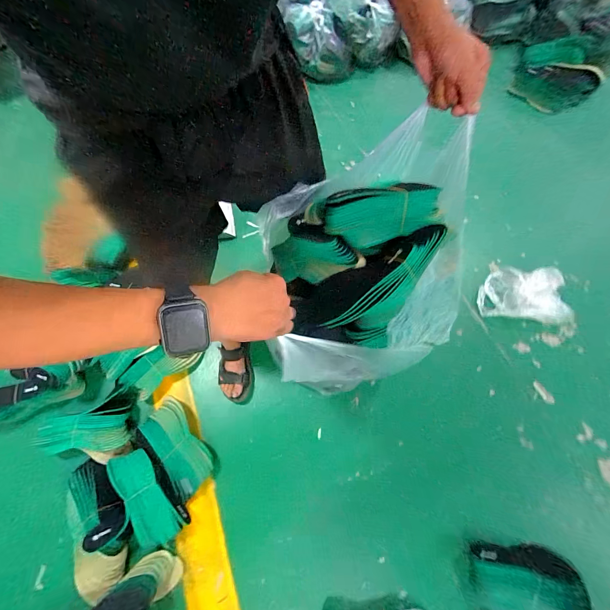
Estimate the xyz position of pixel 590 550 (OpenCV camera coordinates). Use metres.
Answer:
(0.729, 0.627, 0.735)

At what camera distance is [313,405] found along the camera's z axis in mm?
944

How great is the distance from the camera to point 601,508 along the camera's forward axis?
2.392 ft

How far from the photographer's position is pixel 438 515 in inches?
32.48

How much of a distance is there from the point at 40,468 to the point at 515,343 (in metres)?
1.716

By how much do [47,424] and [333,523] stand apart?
3.201ft

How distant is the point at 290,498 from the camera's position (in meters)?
0.873

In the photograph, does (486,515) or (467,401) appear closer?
(486,515)

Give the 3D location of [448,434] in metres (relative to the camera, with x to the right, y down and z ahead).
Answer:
(0.514, 0.465, 1.034)

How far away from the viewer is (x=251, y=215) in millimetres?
1257

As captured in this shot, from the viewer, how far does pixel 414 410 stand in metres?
1.028

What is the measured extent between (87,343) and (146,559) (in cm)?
93.3

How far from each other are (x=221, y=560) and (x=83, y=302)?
925 mm

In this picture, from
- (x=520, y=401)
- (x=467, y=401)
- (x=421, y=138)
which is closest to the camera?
(x=421, y=138)

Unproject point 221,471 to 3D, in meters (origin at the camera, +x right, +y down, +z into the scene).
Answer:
(-0.259, 0.515, 0.896)

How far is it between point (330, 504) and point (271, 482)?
190mm

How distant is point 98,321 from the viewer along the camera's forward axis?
0.713ft

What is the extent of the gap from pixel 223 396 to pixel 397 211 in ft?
2.606

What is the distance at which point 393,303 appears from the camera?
55.5 cm

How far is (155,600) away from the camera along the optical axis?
76.5cm

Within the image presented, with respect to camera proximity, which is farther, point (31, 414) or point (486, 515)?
point (31, 414)

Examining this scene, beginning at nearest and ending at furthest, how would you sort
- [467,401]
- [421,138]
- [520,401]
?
[421,138] < [520,401] < [467,401]

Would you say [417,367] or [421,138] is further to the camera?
[417,367]
